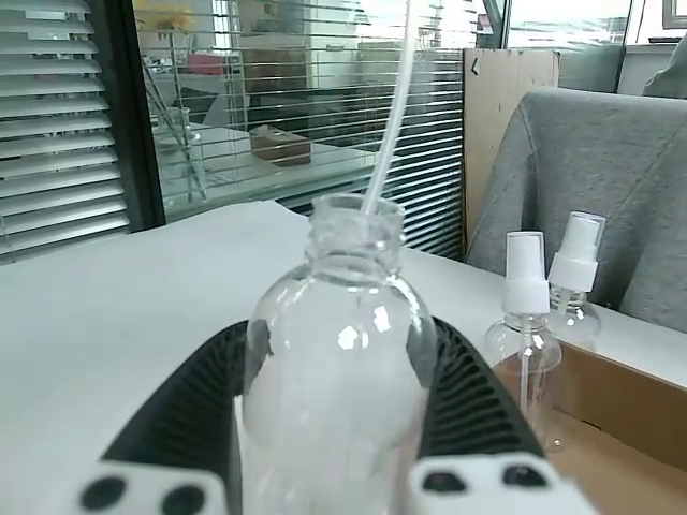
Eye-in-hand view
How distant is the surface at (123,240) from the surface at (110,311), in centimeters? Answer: 19.6
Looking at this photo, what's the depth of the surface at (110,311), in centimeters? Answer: 47.4
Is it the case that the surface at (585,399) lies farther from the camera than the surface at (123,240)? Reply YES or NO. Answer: NO
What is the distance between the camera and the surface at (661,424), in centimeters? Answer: 29.3
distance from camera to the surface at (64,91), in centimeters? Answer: 62.6
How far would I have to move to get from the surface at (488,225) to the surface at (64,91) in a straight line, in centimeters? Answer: 57.1
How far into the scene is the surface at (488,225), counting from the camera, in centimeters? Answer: 61.1
